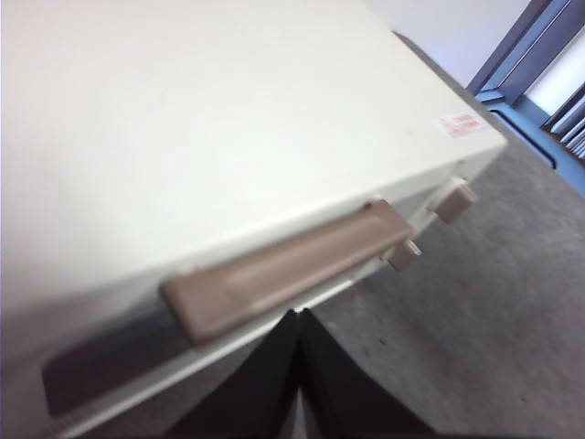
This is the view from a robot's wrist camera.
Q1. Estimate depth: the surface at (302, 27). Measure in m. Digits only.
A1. 0.301

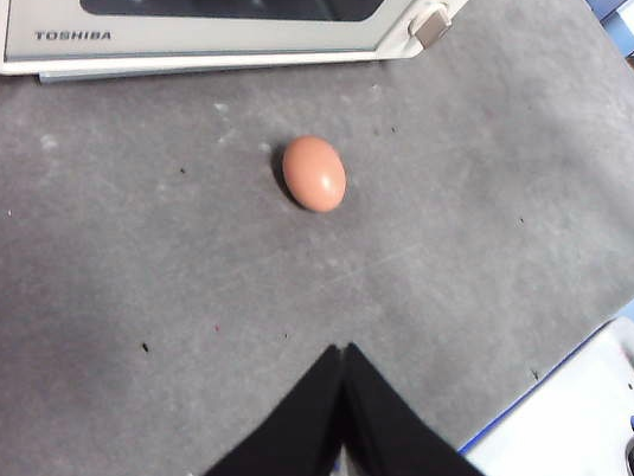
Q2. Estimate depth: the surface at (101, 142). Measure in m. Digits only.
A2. 0.349

